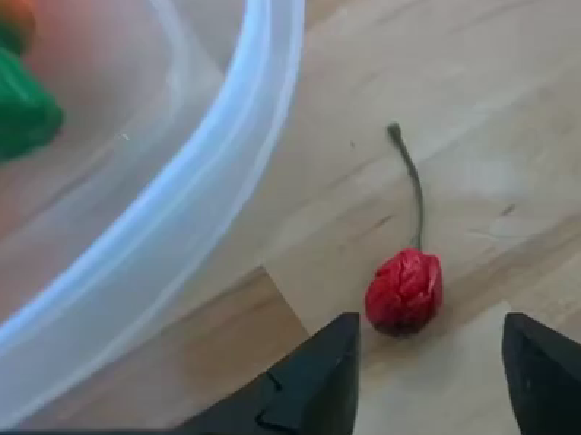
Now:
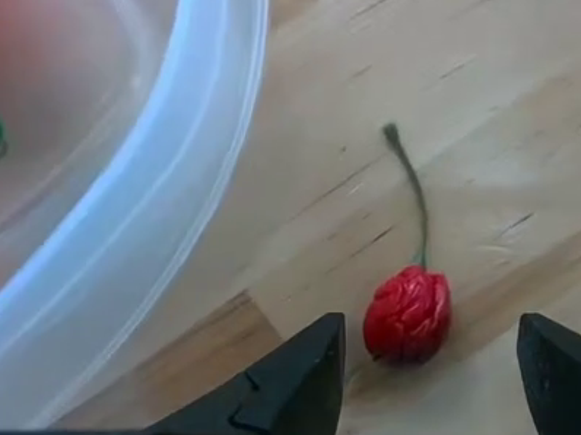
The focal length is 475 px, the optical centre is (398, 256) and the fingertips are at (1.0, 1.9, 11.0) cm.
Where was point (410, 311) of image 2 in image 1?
[407, 285]
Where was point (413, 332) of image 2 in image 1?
[410, 303]
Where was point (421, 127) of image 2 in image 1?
[422, 126]
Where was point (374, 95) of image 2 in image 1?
[382, 97]
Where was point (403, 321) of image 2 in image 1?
[401, 294]
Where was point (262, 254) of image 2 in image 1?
[278, 234]
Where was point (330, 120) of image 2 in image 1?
[342, 118]
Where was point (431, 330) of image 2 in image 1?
[425, 302]
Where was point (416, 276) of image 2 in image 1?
[413, 256]
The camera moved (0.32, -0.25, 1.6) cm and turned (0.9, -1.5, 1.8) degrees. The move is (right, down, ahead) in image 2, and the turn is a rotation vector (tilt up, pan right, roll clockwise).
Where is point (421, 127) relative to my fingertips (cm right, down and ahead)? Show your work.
In image 1: (422, 126)
Lens distortion: small
With the camera's turn undone = (422, 126) rotated by (-0.9, 1.5, -1.8) degrees = (430, 133)
Shift in x = 430 − 421 = 9 px, too small to triangulate
Estimated depth ≈ 11.2 cm
Right of the camera = (x − centre x) × depth ÷ focal length = (421 − 398) × 11.2 ÷ 475 = 0.5 cm
Down from the camera = (y − centre y) × depth ÷ focal length = (127 − 256) × 11.2 ÷ 475 = -3.0 cm
From the fingertips = (right, down, depth) − fingertips = (0.5, -3.0, 11.2) − (1.0, 1.9, 11.0) = (-0.5, -4.9, 0.2) cm
Between the fingers? no
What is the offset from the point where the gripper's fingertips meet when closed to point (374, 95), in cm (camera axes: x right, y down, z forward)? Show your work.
In image 1: (382, 97)
Lens distortion: small
With the camera's turn undone = (382, 97) rotated by (-0.9, 1.5, -1.8) degrees = (390, 106)
Shift in x = 390 − 374 = 16 px
Pixels from centre = 390 − 398 = -8 px
Depth = (focal length × move right − pixels from centre × move ahead) ÷ shift = (475 × 0.32 − (-8) × 1.6) ÷ 16 = (152 − (-12.8)) ÷ 16 = 164.8 ÷ 16 = 10.3 cm
Right of the camera = (x − centre x) × depth ÷ focal length = (374 − 398) × 10.3 ÷ 475 = -0.5 cm
Down from the camera = (y − centre y) × depth ÷ focal length = (95 − 256) × 10.3 ÷ 475 = -3.5 cm
From the fingertips = (right, down, depth) − fingertips = (-0.5, -3.5, 10.3) − (1.0, 1.9, 11.0) = (-1.5, -5.4, -0.7) cm
Between the fingers? no
